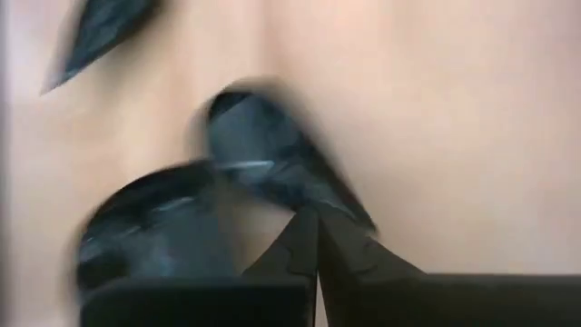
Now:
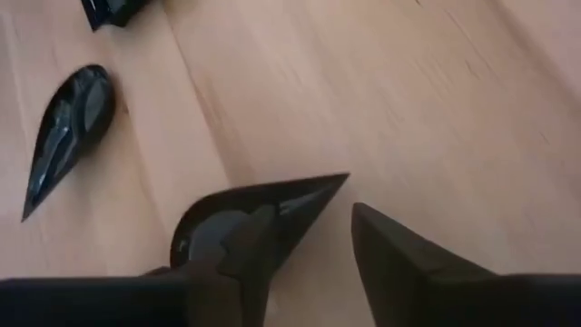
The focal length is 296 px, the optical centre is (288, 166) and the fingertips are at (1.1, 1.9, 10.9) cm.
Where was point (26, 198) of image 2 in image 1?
[55, 68]
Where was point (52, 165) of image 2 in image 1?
[97, 37]
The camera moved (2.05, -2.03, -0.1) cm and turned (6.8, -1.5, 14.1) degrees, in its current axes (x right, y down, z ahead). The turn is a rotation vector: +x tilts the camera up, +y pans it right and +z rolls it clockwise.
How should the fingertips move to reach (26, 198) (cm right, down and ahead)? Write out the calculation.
Match in image 1: (55, 68)
Lens distortion: small
With the camera's turn undone = (55, 68) rotated by (-6.8, 1.5, -14.1) degrees = (60, 163)
Shift in y = 163 − 198 = -35 px
Pixels from centre = 163 − 166 = -3 px
Depth = (focal length × move down − pixels from centre × move ahead) / shift = (296 × (-2.03) − (-3) × (-0.1)) / (-35) = (-600.88 − 0.3) / (-35) = -601.18 / (-35) = 17.2 cm
Right of the camera ≈ -15.4 cm
Down from the camera ≈ 1.9 cm
Offset = (right, down, depth) − fingertips = (-15.4, 1.9, 17.2) − (1.1, 1.9, 10.9) = (-16.5, 0.0, 6.3) cm
Between the fingers? no
